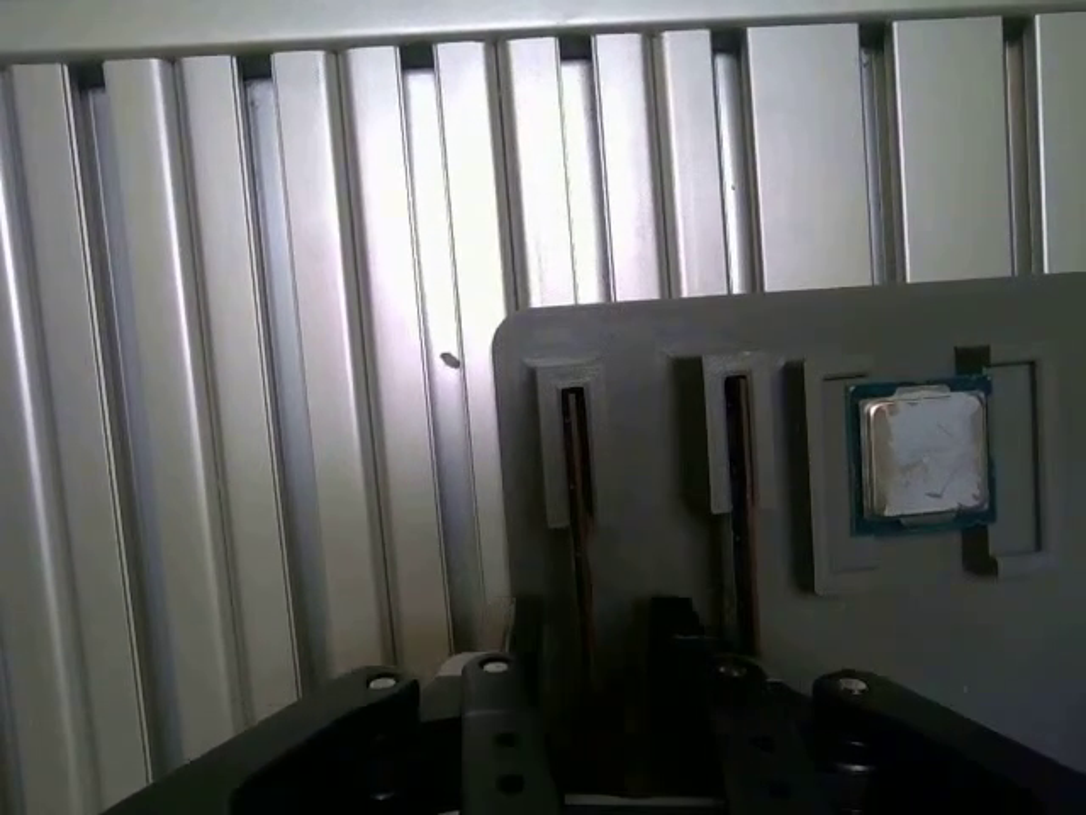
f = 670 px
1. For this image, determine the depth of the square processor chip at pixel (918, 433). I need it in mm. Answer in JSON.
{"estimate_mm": 160}
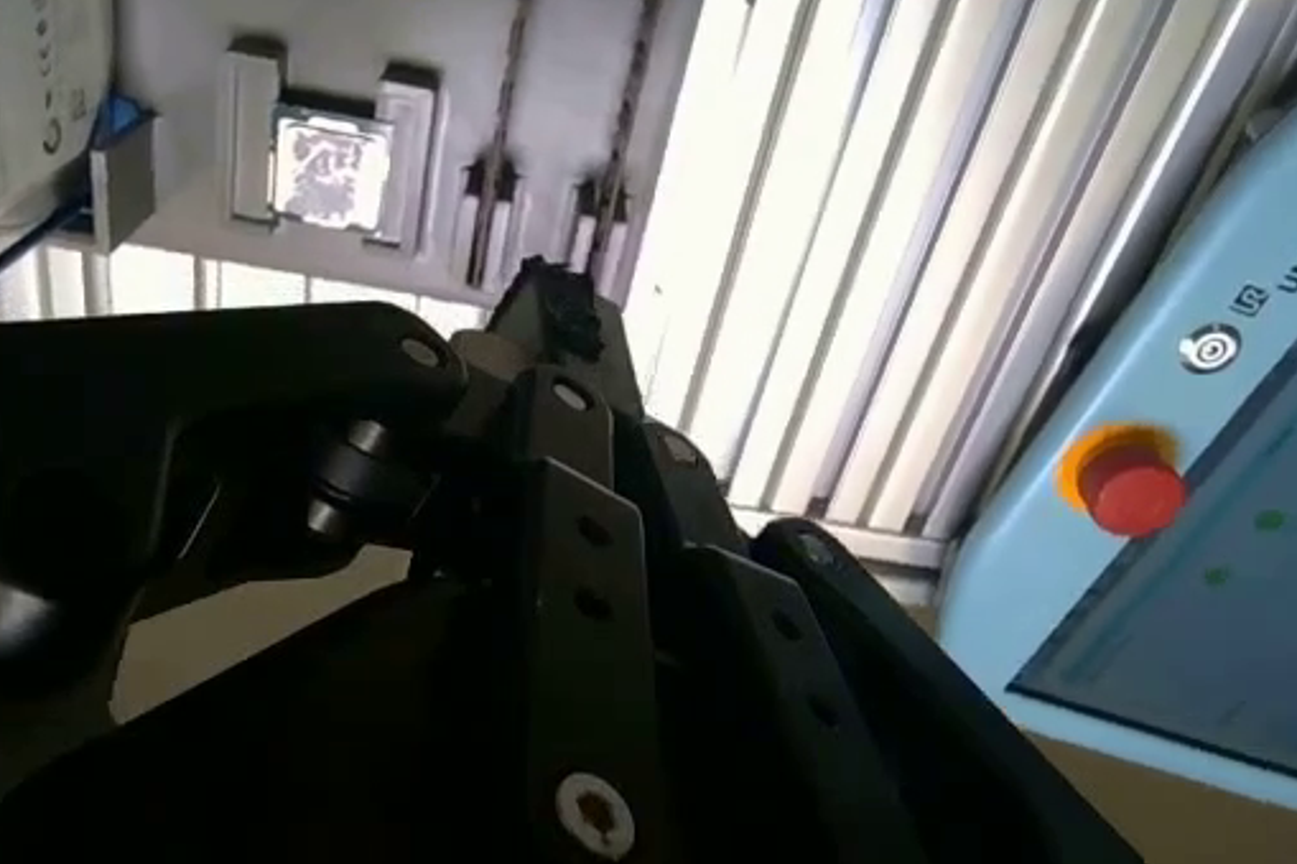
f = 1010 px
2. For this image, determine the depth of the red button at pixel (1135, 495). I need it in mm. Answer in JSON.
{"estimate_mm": 318}
